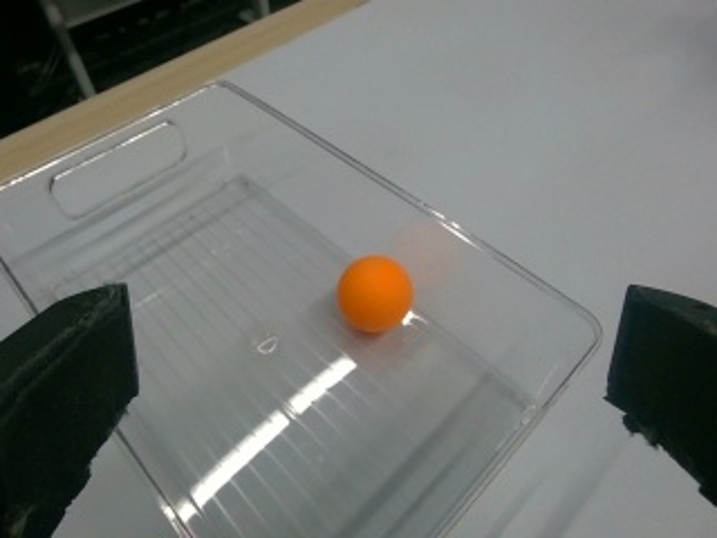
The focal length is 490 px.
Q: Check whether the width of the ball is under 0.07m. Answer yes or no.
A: Yes
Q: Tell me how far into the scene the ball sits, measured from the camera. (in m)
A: I'd say 0.246m.
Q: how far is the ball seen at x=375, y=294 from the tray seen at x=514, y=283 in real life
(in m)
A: About 0.101m, straight-line.
